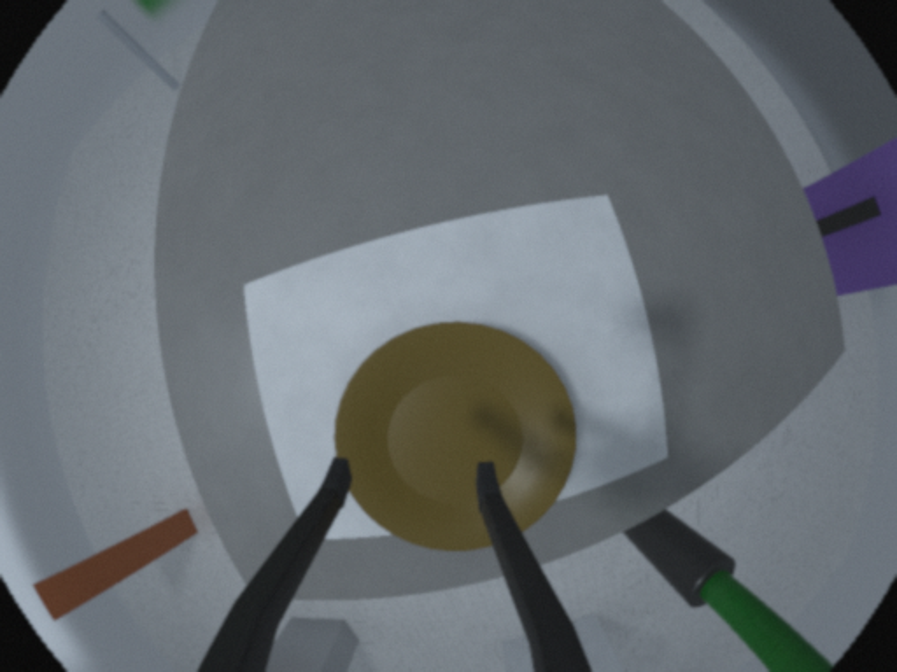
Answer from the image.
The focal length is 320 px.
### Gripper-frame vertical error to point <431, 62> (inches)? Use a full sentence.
In the eye-in-hand camera, the up/down gap between the gripper's aim and point <431, 62> is 13.7 inches up.

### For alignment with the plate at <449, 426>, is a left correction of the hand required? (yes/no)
No.

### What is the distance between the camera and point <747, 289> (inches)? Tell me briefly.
Measured from the camera, point <747, 289> is 10.5 inches away.

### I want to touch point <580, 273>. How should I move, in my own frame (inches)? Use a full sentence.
Your fingertips get to point <580, 273> if you move the hand 5.7 inches to the right, 3.1 inches up and 6.3 inches forward.

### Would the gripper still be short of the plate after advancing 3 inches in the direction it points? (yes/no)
Yes.

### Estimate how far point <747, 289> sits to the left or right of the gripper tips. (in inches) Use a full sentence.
The TCP must translate sideways to align with point <747, 289>, by 15.5 inches to the right.

